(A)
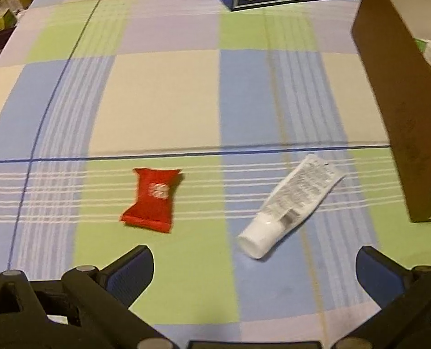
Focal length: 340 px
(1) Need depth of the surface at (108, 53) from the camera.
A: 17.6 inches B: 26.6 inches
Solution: A
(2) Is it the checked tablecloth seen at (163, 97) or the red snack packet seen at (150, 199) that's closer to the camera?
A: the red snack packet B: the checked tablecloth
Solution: A
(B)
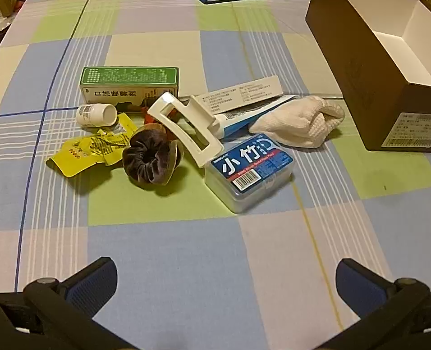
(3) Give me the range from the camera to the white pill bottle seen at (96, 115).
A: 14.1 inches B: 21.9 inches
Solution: A
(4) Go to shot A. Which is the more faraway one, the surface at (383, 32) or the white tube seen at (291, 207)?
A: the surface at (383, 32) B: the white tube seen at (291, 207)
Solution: A
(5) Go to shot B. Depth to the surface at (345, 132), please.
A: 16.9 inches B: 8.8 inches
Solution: A
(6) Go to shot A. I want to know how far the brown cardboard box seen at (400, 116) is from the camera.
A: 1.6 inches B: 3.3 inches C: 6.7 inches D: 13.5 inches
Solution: D
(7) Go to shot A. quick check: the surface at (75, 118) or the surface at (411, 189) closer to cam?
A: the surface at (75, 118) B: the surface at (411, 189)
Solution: B
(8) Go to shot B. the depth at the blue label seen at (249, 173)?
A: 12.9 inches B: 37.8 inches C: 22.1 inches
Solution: A
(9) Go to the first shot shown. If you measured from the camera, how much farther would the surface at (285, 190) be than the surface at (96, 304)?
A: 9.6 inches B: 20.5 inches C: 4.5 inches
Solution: A
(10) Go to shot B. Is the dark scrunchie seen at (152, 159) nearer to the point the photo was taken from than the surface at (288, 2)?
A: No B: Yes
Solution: B
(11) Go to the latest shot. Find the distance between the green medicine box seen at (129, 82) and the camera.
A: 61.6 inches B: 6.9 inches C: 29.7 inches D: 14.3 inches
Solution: D
